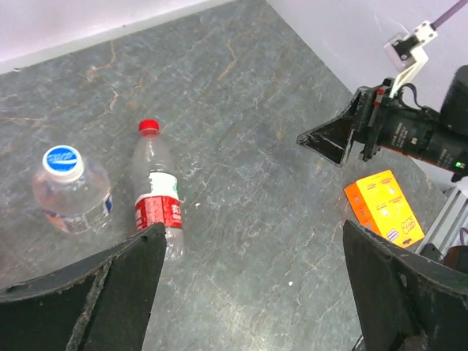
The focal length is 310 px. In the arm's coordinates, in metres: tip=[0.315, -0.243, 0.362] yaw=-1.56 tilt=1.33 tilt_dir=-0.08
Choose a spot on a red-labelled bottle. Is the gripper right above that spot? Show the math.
Red-labelled bottle: at (153, 175)
Going straight down, the gripper lands at: (176, 300)
Gap right in the picture ~ -0.056 m
Gap up in the picture ~ 0.161 m
Picture right, in the arm's axes = (cos(yaw), sin(yaw)) = (cos(-1.56), sin(-1.56)) = (0.011, -1.000)
Picture up, in the arm's axes = (-sin(yaw), cos(yaw)) = (1.000, 0.011)
Move = gap right * picture right + gap up * picture up = -0.056 * (0.011, -1.000) + 0.161 * (1.000, 0.011) = (0.160, 0.058) m
Goal = tip + move = (0.315, -0.243) + (0.160, 0.058) = (0.475, -0.185) m
Distance to move = sqrt(0.160**2 + 0.058**2) = 0.170 m
Lined up (within 0.02 m)? 0.170 >= 0.02, so no
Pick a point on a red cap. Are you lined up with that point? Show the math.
Red cap: at (148, 123)
Going straight down, the gripper lands at: (176, 300)
Gap right in the picture ~ -0.077 m
Gap up in the picture ~ 0.255 m
Picture right, in the arm's axes = (cos(yaw), sin(yaw)) = (cos(-1.56), sin(-1.56)) = (0.011, -1.000)
Picture up, in the arm's axes = (-sin(yaw), cos(yaw)) = (1.000, 0.011)
Move = gap right * picture right + gap up * picture up = -0.077 * (0.011, -1.000) + 0.255 * (1.000, 0.011) = (0.254, 0.080) m
Goal = tip + move = (0.315, -0.243) + (0.254, 0.080) = (0.569, -0.163) m
Distance to move = sqrt(0.254**2 + 0.080**2) = 0.266 m
Lined up (within 0.02 m)? 0.266 >= 0.02, so no
